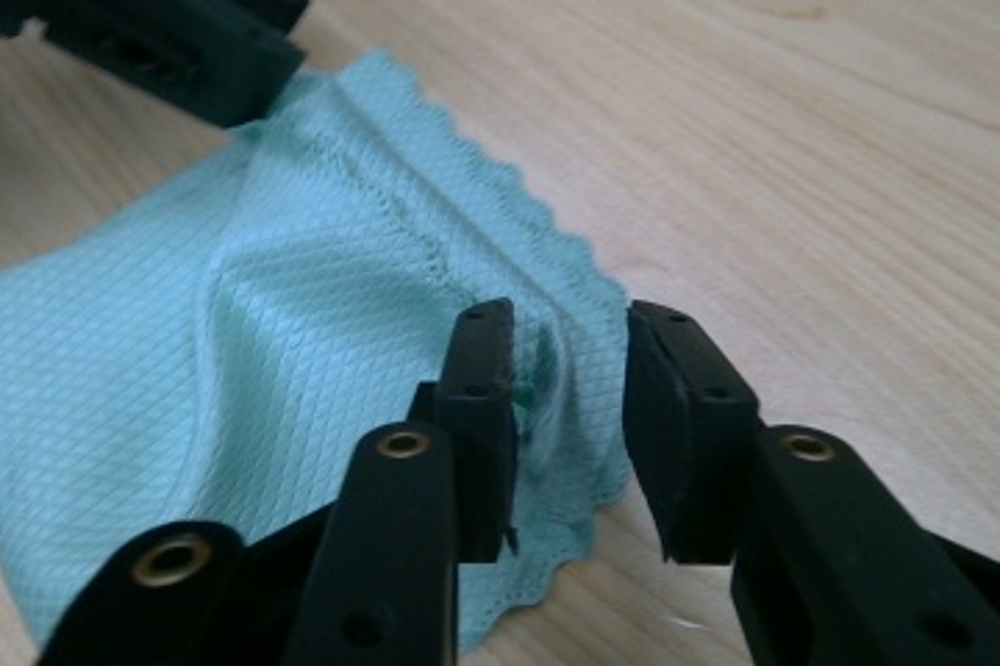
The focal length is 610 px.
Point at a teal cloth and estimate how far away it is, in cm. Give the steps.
Position in the image: (176, 362)
Endpoints: (15, 590), (578, 239)
Span in pixels = √((578 - 15)² + (590 - 239)²) = 663 px
True span ≈ 12.2 cm
Depth = focal length · true span / span in pixels = 610 · 12.2 / 663 = 11.2 cm
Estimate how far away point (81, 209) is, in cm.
15.2
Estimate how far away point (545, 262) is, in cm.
13.9
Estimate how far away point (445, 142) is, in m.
0.153
